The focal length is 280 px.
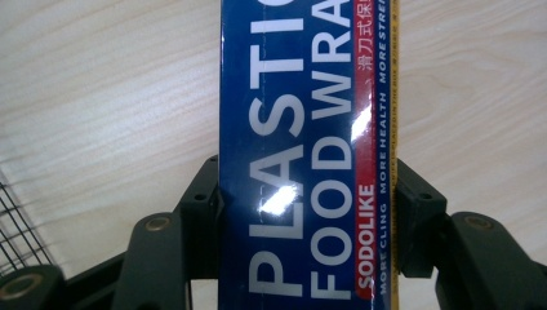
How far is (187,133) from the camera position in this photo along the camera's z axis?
0.162 metres

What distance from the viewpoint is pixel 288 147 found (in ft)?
0.239

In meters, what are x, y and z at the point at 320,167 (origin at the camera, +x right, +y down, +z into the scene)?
(0.012, 0.003, 0.071)

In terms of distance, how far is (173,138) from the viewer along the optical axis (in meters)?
0.162

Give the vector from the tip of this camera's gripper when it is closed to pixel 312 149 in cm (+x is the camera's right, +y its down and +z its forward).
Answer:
(0.0, -0.9, -4.2)

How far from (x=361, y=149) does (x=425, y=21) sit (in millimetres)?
147

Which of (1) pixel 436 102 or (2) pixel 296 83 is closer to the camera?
(2) pixel 296 83

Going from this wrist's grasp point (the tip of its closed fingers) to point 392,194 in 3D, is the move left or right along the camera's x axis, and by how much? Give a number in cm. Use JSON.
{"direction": "right", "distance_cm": 2.2}

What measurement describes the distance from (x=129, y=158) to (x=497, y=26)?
24.1 cm

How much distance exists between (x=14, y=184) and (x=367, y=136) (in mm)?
189

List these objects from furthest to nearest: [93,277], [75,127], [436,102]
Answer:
1. [436,102]
2. [75,127]
3. [93,277]

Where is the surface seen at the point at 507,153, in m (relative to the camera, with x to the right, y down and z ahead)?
(0.160, -0.002, 0.190)

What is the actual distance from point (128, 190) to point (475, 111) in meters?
0.224

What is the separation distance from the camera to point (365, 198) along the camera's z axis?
70mm

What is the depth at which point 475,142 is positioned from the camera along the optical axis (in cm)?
18.6

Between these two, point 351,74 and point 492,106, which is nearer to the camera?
point 351,74

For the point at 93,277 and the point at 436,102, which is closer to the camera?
the point at 93,277

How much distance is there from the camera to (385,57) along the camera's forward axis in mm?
71

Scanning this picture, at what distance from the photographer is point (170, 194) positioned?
16.6 cm

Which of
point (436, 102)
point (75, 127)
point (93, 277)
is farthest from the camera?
point (436, 102)

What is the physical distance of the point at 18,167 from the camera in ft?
0.504

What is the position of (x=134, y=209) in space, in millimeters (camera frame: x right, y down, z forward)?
(-82, 32, 164)

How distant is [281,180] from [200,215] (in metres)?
0.022

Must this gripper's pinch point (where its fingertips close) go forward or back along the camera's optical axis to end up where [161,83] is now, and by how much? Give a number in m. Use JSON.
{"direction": "forward", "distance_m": 0.043}

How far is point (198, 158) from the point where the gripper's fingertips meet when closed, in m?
0.075

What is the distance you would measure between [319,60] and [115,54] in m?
0.131

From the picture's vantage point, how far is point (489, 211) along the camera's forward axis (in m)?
0.194
